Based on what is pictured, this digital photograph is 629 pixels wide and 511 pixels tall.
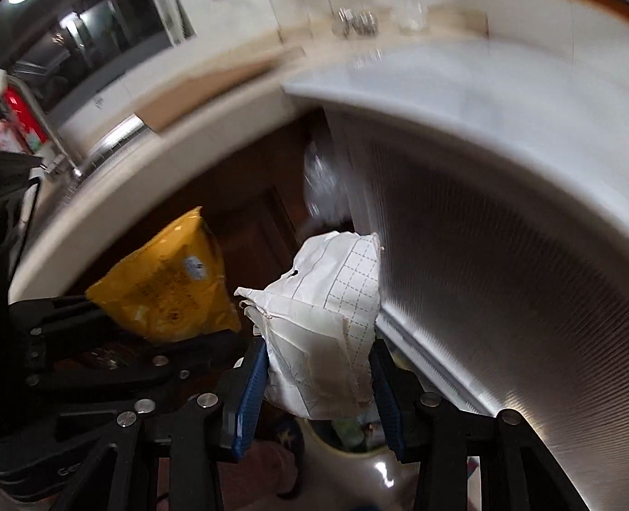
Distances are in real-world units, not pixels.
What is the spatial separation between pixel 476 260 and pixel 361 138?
0.12m

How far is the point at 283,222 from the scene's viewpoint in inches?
12.20

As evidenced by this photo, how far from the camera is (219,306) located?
0.12 metres

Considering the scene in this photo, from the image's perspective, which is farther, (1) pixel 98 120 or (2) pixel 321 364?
(1) pixel 98 120

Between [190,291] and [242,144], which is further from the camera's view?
[242,144]

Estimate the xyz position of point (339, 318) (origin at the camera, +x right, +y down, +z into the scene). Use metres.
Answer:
(0.008, 0.021, 0.093)

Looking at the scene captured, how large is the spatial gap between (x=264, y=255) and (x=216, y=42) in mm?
634

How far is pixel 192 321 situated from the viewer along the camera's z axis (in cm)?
11.0

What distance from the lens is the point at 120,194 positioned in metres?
0.17

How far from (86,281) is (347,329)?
9.40 inches

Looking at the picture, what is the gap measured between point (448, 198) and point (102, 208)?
0.811 ft

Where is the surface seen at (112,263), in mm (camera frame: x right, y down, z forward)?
(-181, 4, 209)

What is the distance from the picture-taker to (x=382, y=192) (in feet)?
0.77

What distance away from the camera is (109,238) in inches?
7.54

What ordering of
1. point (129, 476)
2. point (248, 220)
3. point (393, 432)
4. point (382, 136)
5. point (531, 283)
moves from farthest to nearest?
point (248, 220), point (382, 136), point (531, 283), point (393, 432), point (129, 476)

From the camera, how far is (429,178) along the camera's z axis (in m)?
0.17

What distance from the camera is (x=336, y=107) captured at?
193 millimetres

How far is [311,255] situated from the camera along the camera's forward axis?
11.3 centimetres

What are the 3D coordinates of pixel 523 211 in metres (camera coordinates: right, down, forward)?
(0.107, -0.025, 0.115)

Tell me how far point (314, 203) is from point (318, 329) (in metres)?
0.22

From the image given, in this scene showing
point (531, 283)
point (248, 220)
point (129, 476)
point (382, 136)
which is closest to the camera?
point (129, 476)

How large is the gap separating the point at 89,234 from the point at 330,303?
0.20m

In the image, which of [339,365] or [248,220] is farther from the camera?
[248,220]
